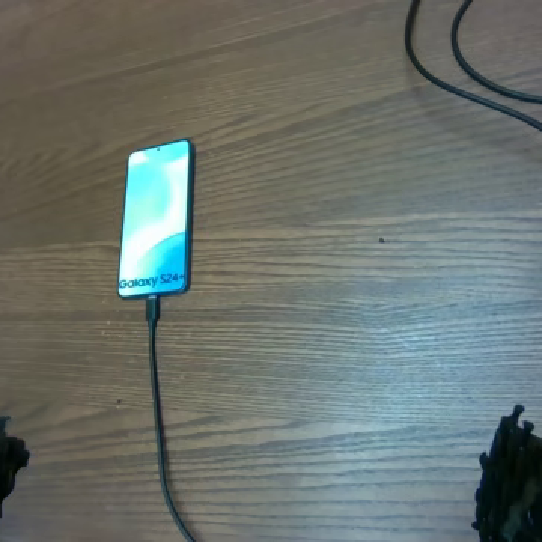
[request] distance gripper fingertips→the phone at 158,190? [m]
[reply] 0.413 meters.
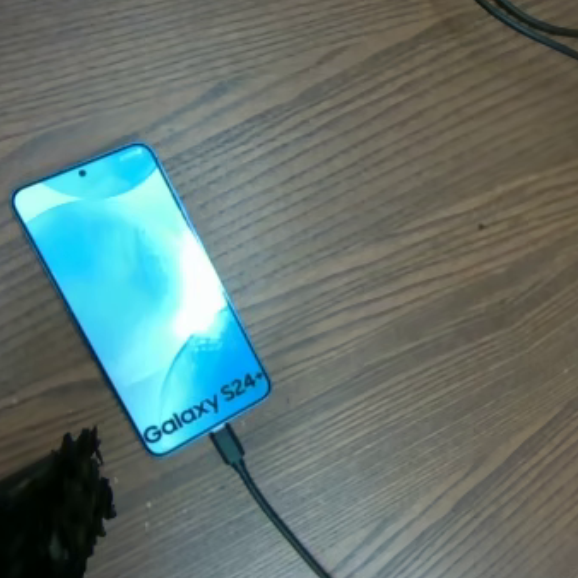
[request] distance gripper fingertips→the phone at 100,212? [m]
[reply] 0.247 meters.
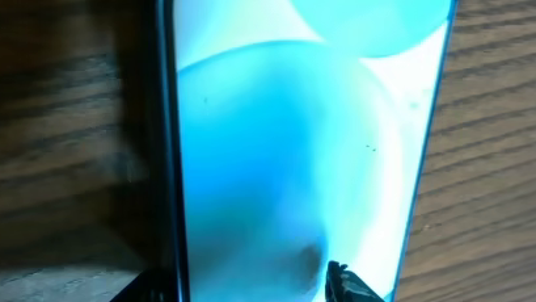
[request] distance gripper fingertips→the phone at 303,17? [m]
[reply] 0.059 meters.
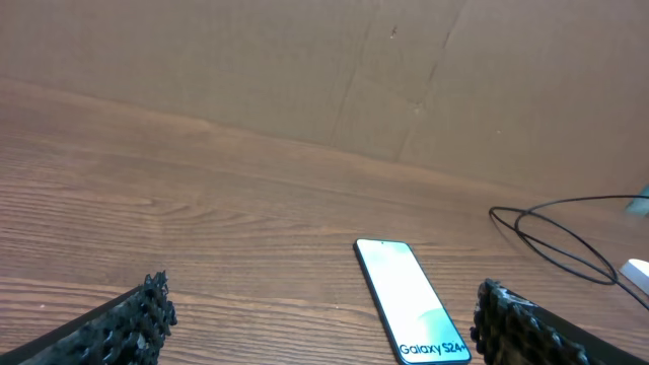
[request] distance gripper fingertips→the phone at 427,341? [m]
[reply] 0.252 meters.
